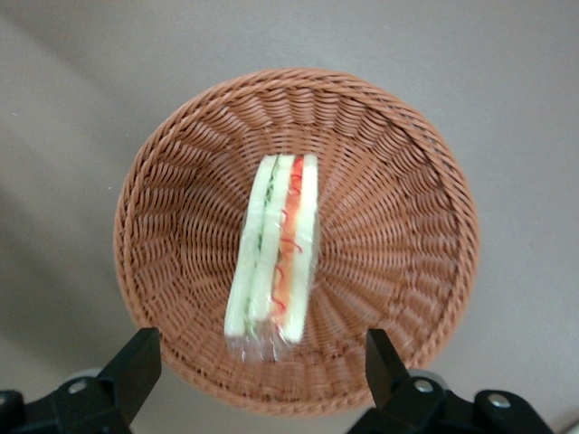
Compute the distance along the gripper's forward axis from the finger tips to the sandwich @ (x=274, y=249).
0.082 metres
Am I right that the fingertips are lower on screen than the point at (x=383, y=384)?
No
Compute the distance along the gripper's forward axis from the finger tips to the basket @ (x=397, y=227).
0.157 metres
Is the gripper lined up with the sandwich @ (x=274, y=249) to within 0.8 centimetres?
No
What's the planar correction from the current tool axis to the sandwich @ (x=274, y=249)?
0.001 metres to the right / 0.020 metres up
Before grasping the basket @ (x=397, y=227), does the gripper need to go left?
No
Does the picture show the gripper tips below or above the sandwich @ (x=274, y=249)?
Below
